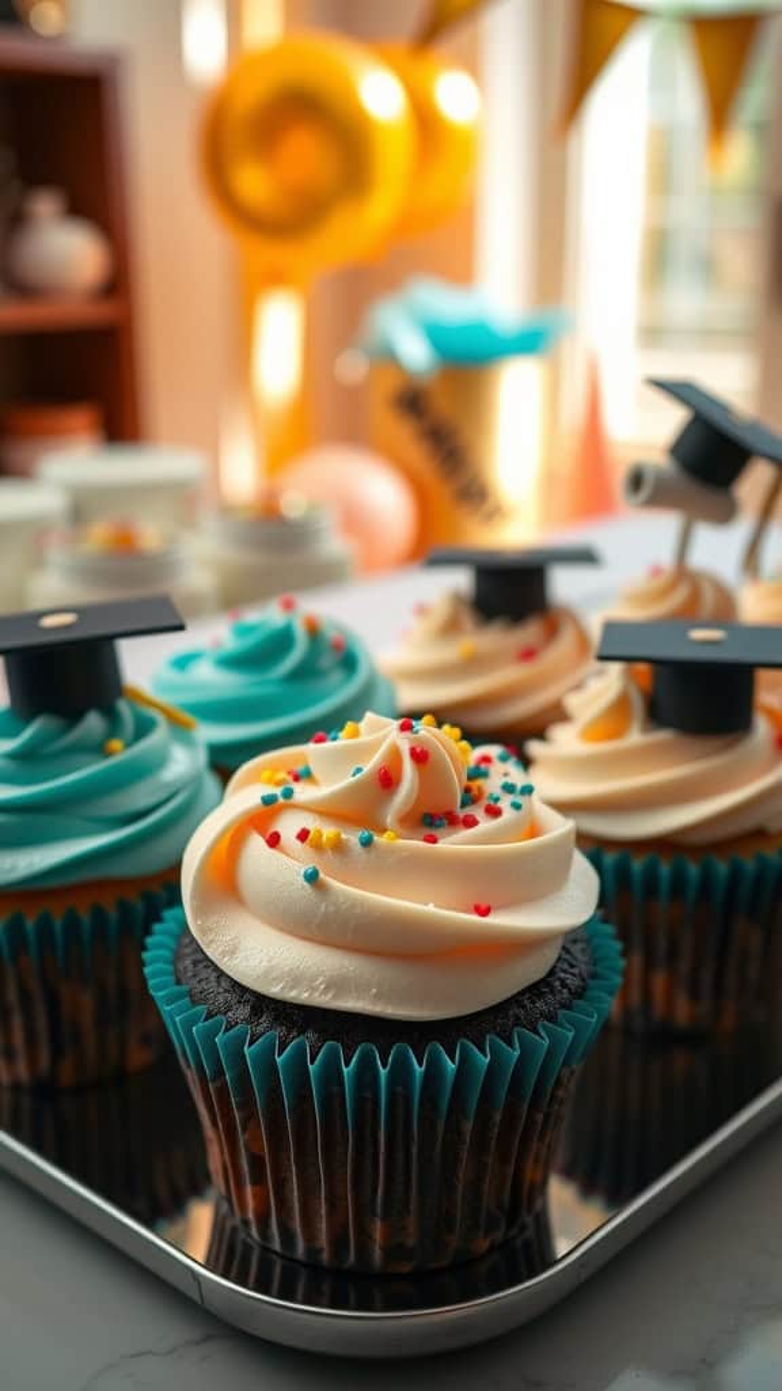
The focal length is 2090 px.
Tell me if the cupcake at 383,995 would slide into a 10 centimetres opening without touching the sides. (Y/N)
Y
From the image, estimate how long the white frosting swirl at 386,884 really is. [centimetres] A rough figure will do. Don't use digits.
seven centimetres
